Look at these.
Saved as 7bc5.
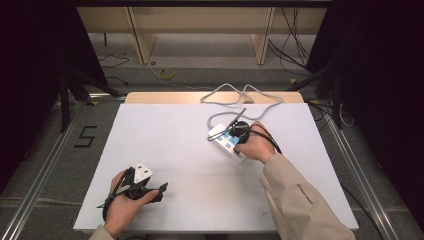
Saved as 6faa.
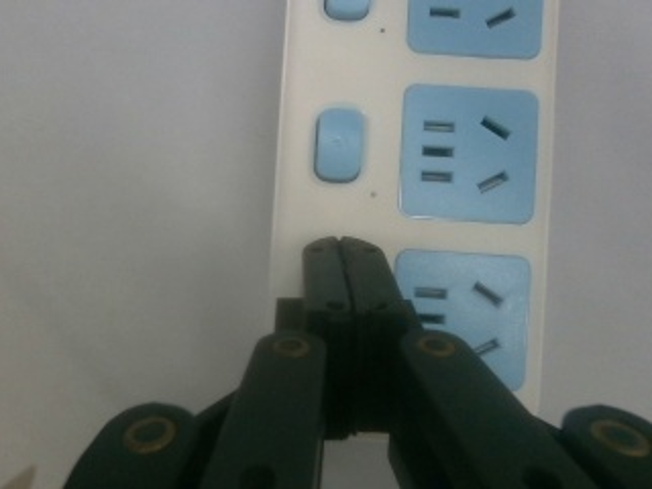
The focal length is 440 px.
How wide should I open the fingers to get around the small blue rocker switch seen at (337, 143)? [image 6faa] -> Around 1.2 cm across.
